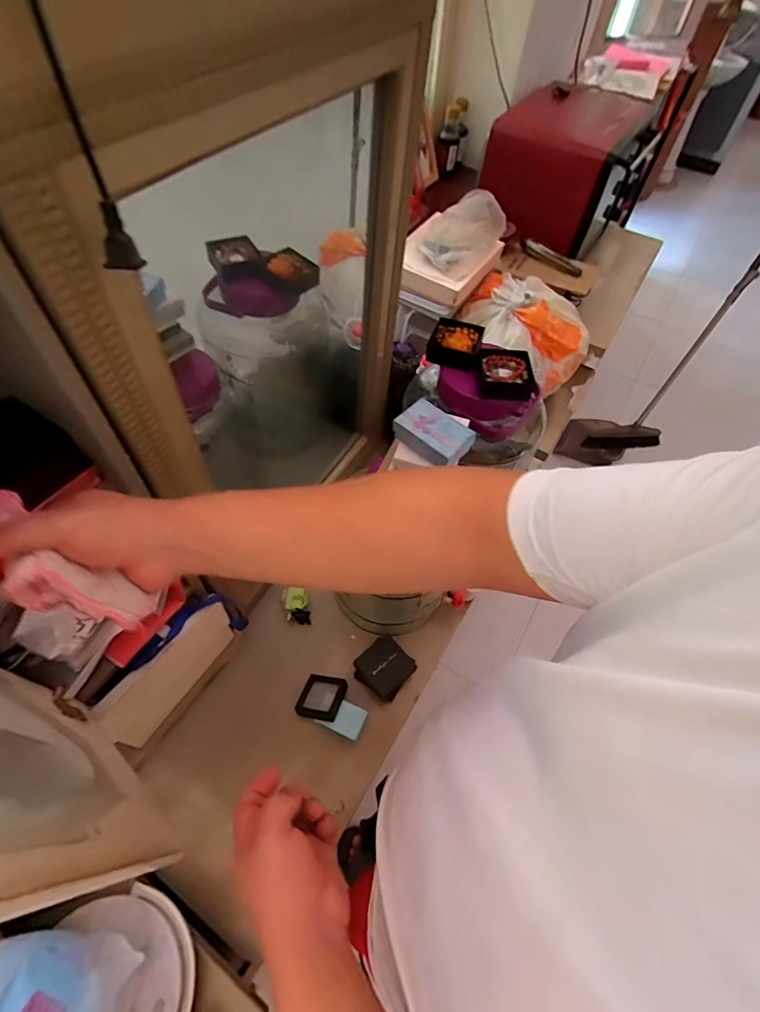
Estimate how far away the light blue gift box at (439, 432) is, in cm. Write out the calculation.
Edges: (402, 412), (464, 456)
True size ≈ 8.7 cm
Size in pixels = √((464 - 402)² + (456 - 412)²) = 76 px
Focal length ≈ 460 px
Depth = focal length × true size / size in pixels = 460 × 8.7 / 76 = 52.7 cm
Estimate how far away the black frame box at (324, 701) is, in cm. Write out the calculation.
Edges: (331, 676), (311, 720)
True size ≈ 8.2 cm
Size in pixels = √((331 - 311)² + (720 - 676)²) = 48 px
Depth = focal length × true size / size in pixels = 460 × 8.2 / 48 = 78.6 cm
